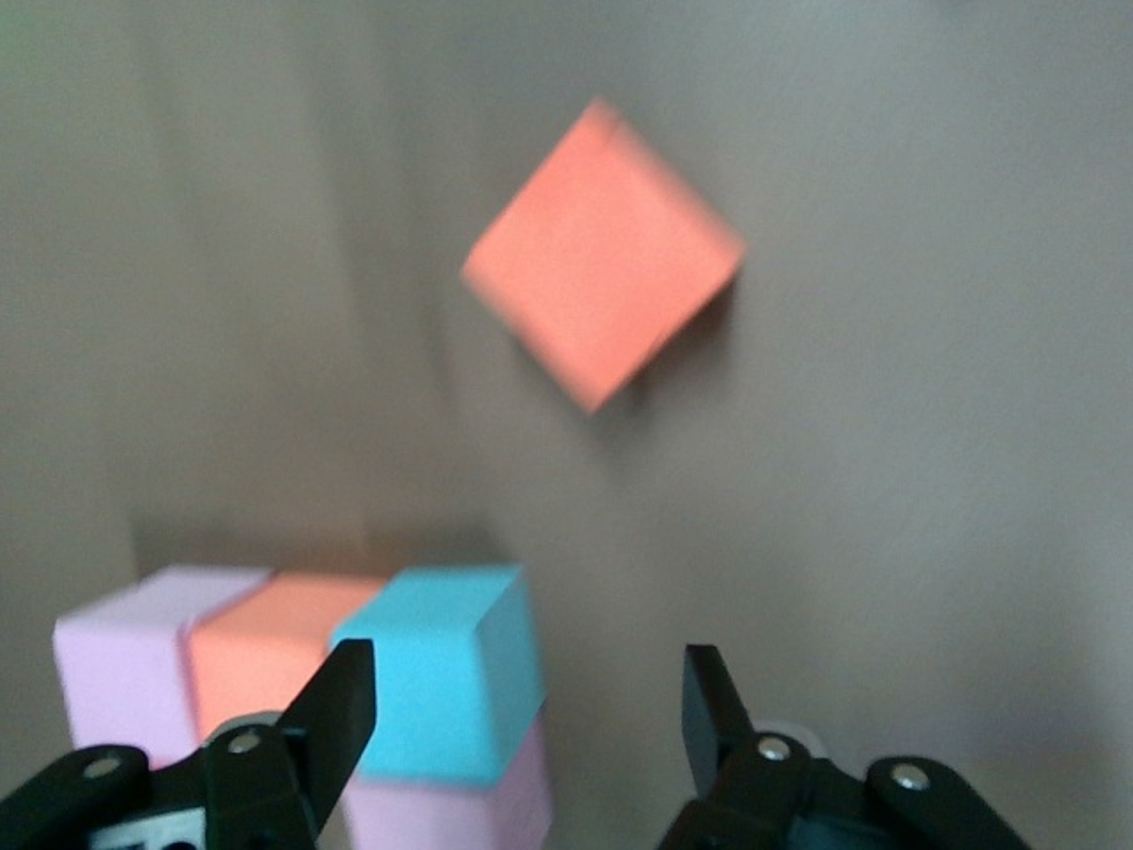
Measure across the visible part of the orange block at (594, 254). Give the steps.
Real span ≈ 6.2 cm
Edges: (526, 186), (674, 334)
Span in pixels = √((674 − 526)² + (334 − 186)²) = 209 px
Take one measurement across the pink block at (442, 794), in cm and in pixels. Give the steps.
Real span ≈ 8.6 cm
Edges: (346, 807), (548, 781)
Span in pixels = √((548 − 346)² + (807 − 781)²) = 204 px
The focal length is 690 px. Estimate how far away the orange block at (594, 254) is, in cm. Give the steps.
Distance from the camera = focal length × real span ÷ span in pixels = 690 × 6.2 ÷ 209 = 20.5 cm
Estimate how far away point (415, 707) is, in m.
0.25
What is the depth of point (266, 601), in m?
0.30
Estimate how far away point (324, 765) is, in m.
0.12
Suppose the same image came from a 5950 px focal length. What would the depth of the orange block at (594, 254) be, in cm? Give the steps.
Distance from the camera = focal length × real span ÷ span in pixels = 5950 × 6.2 ÷ 209 = 176.5 cm
